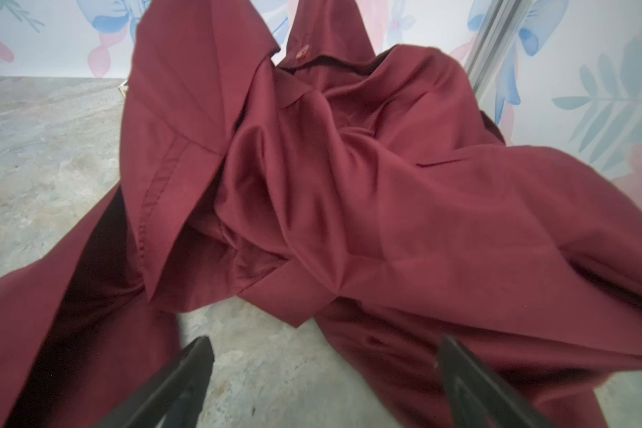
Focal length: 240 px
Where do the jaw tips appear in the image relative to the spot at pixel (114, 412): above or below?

above

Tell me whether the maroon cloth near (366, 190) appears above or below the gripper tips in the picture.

above

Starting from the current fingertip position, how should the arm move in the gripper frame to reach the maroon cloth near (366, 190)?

0.023 m to the right, 0.042 m up, 0.053 m forward

